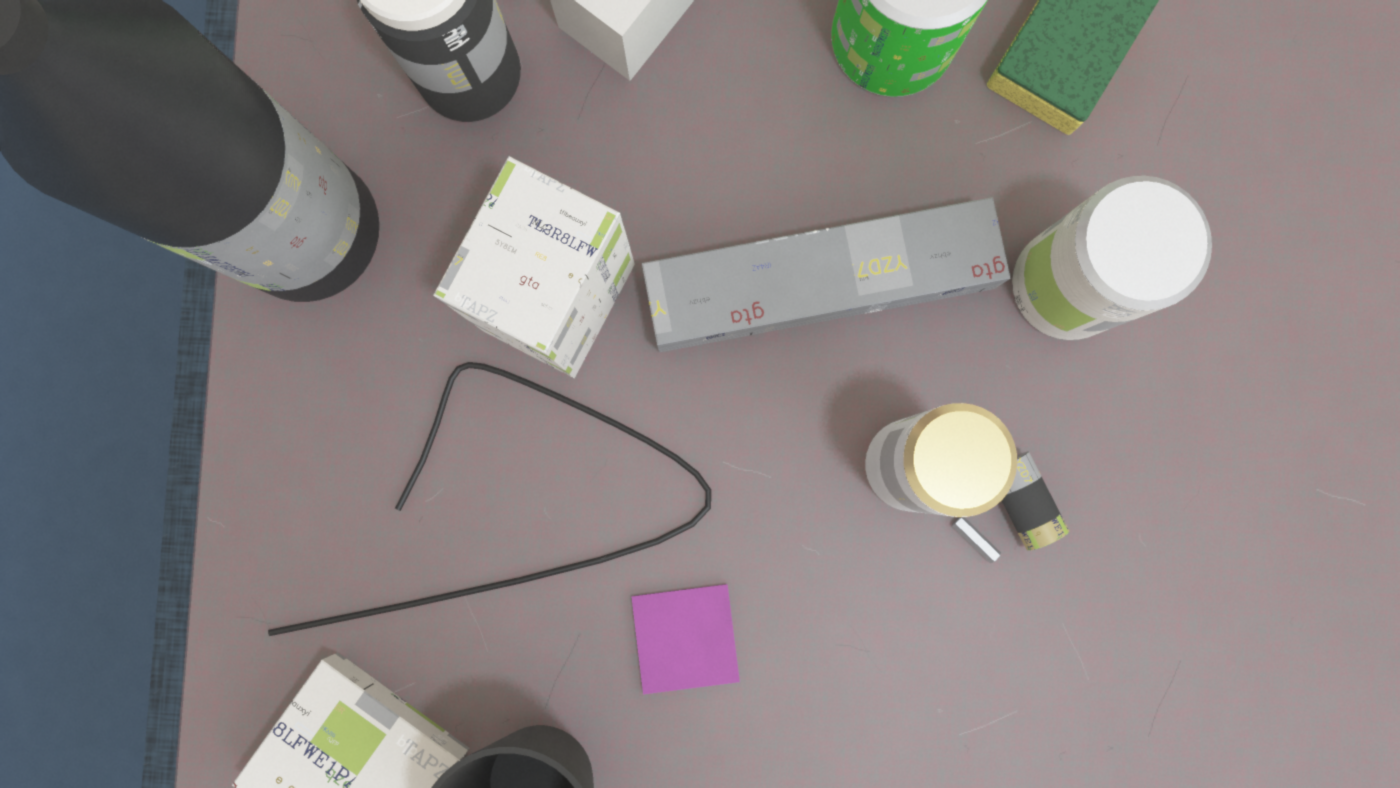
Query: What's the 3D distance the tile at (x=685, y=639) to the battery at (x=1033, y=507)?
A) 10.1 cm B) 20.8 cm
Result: B)
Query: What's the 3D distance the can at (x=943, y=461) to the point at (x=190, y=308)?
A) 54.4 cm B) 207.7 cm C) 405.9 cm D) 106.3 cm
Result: D)
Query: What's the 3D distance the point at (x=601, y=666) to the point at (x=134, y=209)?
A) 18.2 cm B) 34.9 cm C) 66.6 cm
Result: B)
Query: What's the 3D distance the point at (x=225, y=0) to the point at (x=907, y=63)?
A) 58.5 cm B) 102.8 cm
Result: B)
